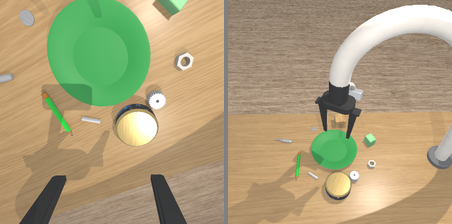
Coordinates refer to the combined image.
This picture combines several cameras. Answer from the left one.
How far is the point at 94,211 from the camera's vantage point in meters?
1.71

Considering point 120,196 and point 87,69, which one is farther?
point 120,196

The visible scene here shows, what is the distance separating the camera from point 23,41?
25.9 cm

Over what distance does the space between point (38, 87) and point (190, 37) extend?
0.29 m

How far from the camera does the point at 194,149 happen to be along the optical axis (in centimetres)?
33.4

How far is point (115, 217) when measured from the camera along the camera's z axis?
174.9 cm

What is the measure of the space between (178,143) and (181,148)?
0.047 ft

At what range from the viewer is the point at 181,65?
0.24 metres

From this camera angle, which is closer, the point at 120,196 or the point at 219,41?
the point at 219,41

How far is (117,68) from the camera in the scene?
0.862 feet

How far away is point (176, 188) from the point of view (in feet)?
4.93

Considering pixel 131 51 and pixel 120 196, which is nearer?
pixel 131 51

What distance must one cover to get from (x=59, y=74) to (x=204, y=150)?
0.36m

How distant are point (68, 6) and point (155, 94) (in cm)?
19.3

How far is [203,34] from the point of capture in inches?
9.23

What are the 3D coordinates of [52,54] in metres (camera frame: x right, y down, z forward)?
(-0.098, -0.095, 0.249)

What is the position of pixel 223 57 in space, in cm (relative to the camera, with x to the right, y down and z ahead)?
(20.1, -9.8, 24.7)
